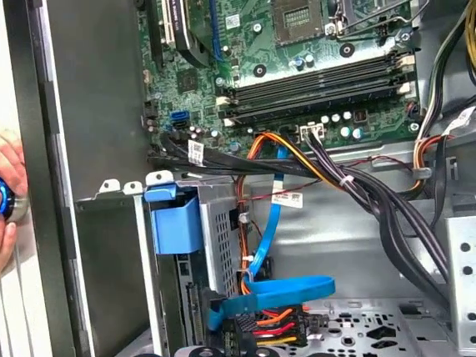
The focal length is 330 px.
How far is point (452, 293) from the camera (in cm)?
14.3
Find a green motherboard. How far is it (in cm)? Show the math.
Position in the image: (278, 62)
Edge pixels: (143, 77), (415, 77)
Span in the image = 415 − 143 = 272 px
Actual span ≈ 24.4 cm
Depth = focal length × actual span ÷ span in the image = 330 × 24.4 ÷ 272 = 29.6 cm
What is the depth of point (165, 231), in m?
0.190
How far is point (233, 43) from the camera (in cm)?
31.1
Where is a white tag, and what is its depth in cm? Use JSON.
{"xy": [195, 148], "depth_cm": 25.3}
